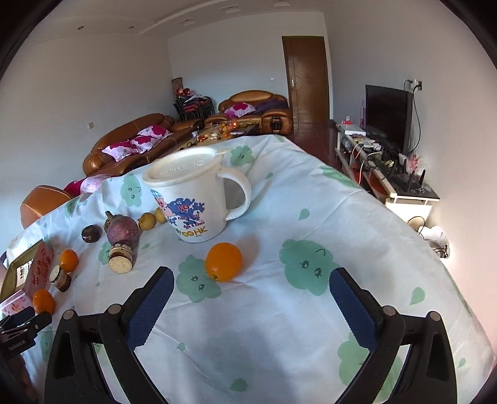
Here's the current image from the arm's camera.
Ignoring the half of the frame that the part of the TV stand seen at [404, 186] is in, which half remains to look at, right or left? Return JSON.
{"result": "left"}
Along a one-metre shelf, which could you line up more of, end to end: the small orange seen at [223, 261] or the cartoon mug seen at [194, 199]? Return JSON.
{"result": "the small orange"}
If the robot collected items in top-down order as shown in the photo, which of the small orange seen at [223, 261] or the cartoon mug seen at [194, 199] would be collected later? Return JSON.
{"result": "the small orange"}
